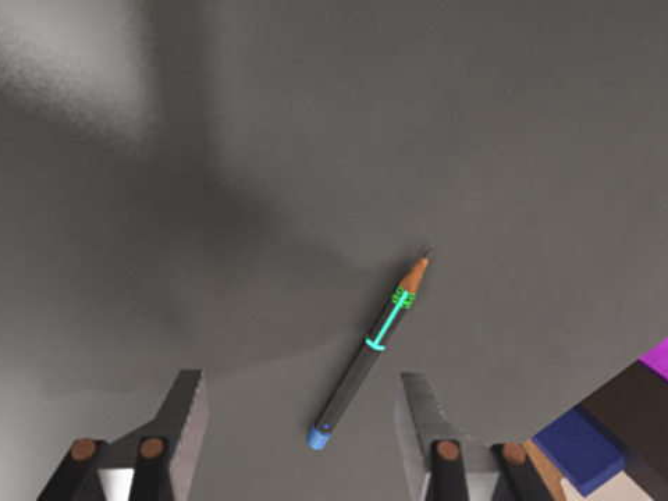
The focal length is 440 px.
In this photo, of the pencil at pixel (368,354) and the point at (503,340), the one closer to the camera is the pencil at pixel (368,354).
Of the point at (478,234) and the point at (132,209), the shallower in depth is the point at (132,209).
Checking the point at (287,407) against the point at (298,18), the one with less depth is the point at (298,18).
